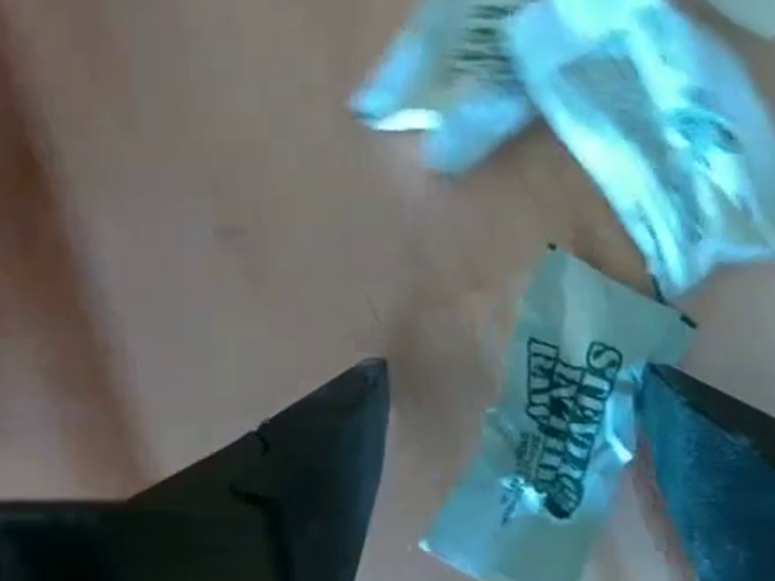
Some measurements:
Question: How far is the pale green-and-white sachet from the fingertips, broken down into sideways, up-down and forward-back? Answer in centimetres.
Answer: 0.5 cm to the right; 0.6 cm down; 0.5 cm back

